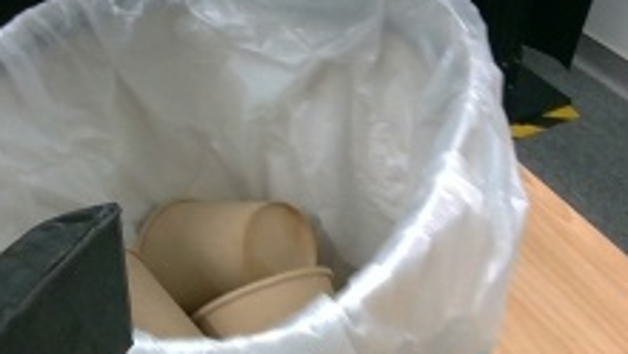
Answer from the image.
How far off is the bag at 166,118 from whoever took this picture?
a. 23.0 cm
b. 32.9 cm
b.
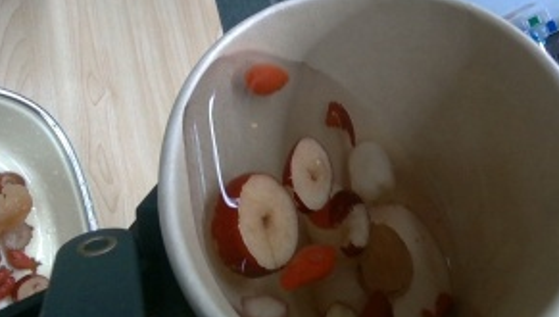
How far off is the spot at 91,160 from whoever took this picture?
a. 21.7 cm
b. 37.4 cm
b.
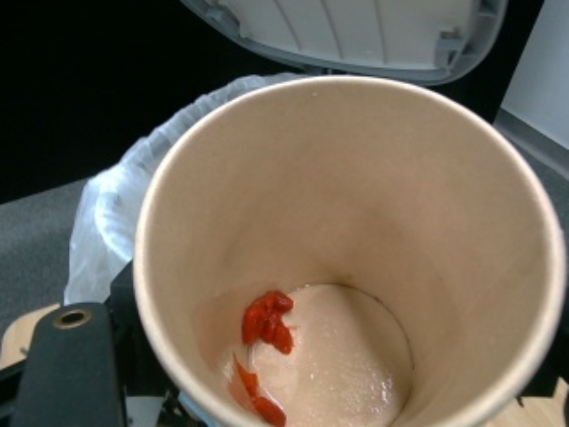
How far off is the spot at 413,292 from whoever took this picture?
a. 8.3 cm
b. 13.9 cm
b.
